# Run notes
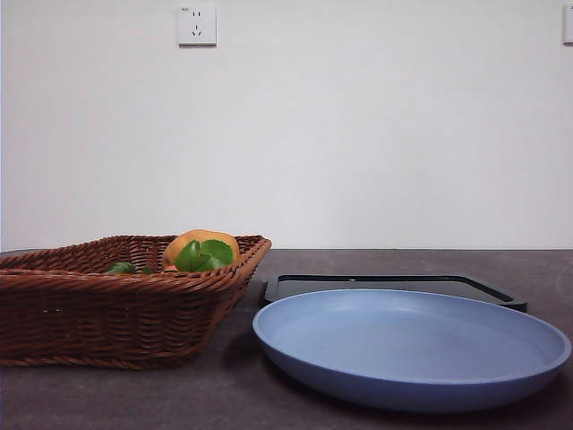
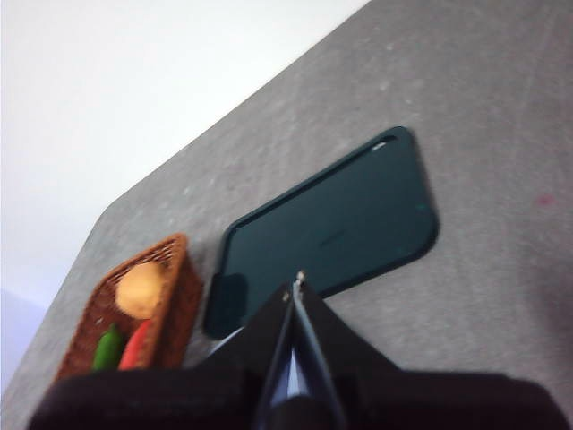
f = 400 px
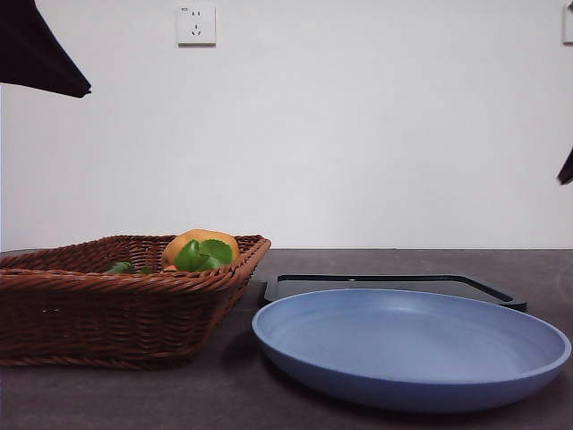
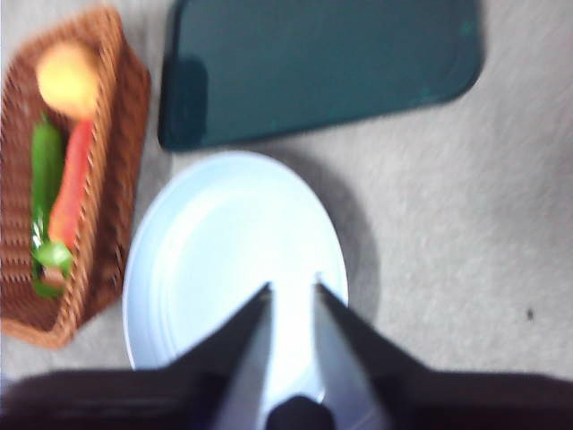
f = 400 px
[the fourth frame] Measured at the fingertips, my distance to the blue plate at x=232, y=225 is 0.20 m.
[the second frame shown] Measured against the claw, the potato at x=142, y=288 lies left.
